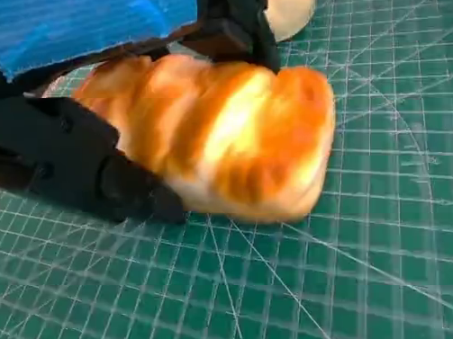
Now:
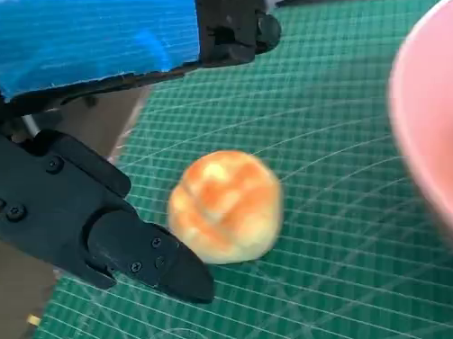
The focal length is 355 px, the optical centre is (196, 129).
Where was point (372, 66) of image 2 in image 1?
out of view
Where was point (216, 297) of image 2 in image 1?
hidden
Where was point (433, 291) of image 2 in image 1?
out of view
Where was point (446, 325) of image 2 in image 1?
out of view
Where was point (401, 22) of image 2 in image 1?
out of view
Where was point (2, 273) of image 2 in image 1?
out of view
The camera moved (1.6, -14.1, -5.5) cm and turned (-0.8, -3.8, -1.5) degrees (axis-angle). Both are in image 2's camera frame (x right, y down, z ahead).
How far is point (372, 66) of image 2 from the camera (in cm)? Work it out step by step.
Same point in image 1: out of view, so can't triangulate
Depth ≈ 29.0 cm
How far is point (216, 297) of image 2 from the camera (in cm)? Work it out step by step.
Same point in image 1: hidden, so can't triangulate
Depth ≈ 23.1 cm
